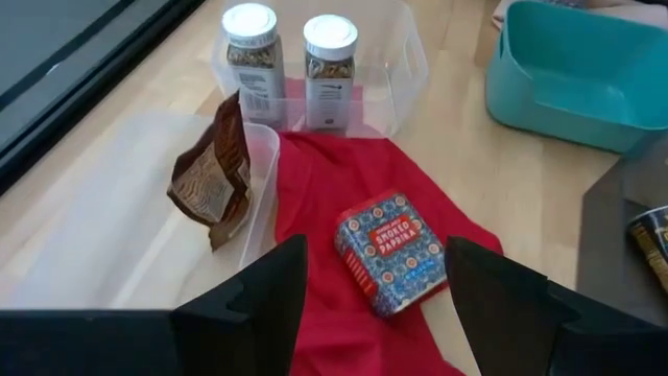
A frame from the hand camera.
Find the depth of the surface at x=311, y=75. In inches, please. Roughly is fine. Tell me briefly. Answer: Approximately 11 inches.
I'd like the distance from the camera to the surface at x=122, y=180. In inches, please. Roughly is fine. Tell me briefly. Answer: Looks like 11 inches.
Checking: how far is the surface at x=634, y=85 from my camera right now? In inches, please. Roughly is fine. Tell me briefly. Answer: 16 inches.
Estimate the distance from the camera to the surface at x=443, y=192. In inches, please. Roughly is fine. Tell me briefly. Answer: Roughly 13 inches from the viewpoint.
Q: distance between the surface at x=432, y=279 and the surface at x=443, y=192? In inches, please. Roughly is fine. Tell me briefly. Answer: Estimated: 5 inches.
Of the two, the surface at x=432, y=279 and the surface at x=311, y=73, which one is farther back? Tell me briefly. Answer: That would be the surface at x=311, y=73.
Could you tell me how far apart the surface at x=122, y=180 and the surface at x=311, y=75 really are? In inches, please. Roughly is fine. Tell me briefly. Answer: Somewhere around 7 inches.
